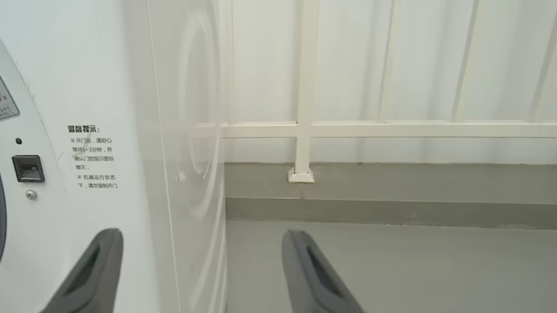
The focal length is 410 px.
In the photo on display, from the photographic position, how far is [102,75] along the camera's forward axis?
224 mm

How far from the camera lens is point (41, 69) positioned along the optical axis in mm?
221

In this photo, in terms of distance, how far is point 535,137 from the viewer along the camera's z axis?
116.0cm

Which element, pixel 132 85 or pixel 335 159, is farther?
pixel 335 159

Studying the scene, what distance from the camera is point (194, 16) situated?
377mm

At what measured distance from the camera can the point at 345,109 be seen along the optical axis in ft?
3.80

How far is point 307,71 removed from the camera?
39.47 inches

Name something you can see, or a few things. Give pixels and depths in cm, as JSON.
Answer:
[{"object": "white railing", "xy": [444, 126], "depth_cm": 109.6}]

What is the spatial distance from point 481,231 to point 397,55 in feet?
1.56

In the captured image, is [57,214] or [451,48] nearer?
[57,214]

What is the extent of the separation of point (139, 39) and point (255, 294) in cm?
64.6

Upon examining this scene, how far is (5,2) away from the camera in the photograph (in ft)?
0.68

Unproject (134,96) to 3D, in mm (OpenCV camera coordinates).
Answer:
(-87, -37, 234)

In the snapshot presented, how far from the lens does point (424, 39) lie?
110.2 centimetres

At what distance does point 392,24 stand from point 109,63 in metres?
0.94

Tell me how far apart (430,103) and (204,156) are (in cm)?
87.4

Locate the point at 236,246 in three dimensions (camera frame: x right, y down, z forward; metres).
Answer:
(-0.095, 0.205, 0.907)

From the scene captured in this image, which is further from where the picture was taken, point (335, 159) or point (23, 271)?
point (335, 159)
